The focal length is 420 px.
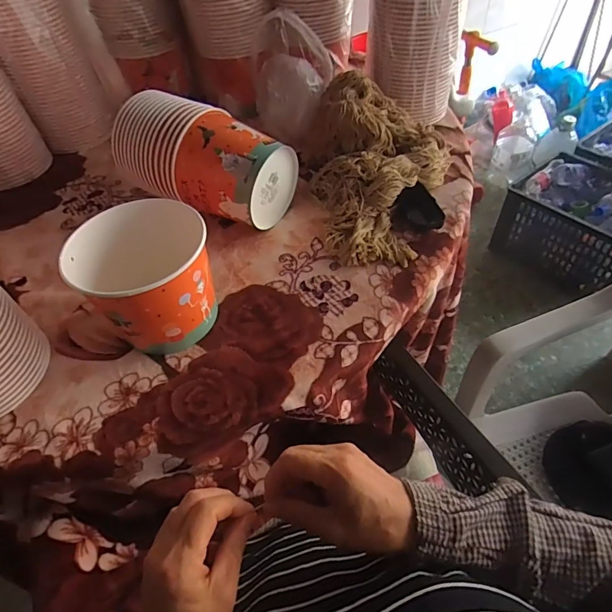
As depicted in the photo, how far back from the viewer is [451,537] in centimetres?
30.4

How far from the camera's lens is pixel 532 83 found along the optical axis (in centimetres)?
212.7

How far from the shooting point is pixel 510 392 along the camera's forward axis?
1277mm

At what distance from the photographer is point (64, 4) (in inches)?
32.18

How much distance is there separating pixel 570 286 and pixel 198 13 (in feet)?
4.74

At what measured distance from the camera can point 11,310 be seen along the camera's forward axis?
500 millimetres

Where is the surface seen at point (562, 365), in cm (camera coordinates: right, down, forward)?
(82.2, 19.2, 133.1)

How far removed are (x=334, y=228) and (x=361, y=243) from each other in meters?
0.07

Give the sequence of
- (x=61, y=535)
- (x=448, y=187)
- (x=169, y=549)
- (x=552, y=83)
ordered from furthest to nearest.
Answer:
1. (x=552, y=83)
2. (x=448, y=187)
3. (x=61, y=535)
4. (x=169, y=549)

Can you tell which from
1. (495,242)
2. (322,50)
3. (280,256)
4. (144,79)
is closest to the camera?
(280,256)

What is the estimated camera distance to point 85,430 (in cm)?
47.6

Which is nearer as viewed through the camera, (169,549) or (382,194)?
(169,549)

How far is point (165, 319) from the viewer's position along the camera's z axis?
479 mm

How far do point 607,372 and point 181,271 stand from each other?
1304mm

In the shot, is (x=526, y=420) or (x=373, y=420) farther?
(x=526, y=420)

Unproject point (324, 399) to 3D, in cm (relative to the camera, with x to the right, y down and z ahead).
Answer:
(2.4, 11.9, 52.7)

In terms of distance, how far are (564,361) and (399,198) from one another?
1020 millimetres

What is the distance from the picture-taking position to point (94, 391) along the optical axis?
1.667ft

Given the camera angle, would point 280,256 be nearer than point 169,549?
No

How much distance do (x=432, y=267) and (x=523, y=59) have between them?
2.16 meters

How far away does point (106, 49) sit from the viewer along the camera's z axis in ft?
2.95

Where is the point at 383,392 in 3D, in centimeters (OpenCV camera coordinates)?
(12.5, 14.1, 67.2)

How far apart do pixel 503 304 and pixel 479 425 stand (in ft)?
2.85
